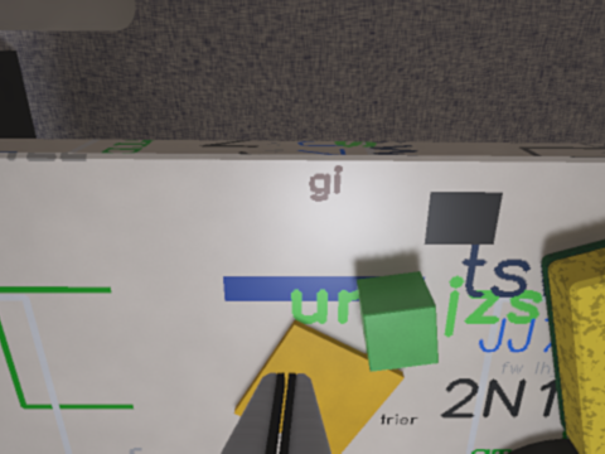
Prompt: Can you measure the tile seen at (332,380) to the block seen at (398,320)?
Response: Approximately 6.5 centimetres.

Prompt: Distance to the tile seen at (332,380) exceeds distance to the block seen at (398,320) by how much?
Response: Approximately 4.5 centimetres.

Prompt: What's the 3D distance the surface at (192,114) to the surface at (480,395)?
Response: Approximately 80.9 centimetres.

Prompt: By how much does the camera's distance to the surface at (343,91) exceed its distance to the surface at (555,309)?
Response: Approximately 68.7 centimetres.

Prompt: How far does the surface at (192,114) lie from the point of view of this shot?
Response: Approximately 91.6 centimetres.

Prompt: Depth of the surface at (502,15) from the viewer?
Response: Approximately 83.5 centimetres.

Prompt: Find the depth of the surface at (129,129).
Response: Approximately 93.0 centimetres.

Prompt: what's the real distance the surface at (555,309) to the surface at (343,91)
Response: Approximately 75.2 centimetres.

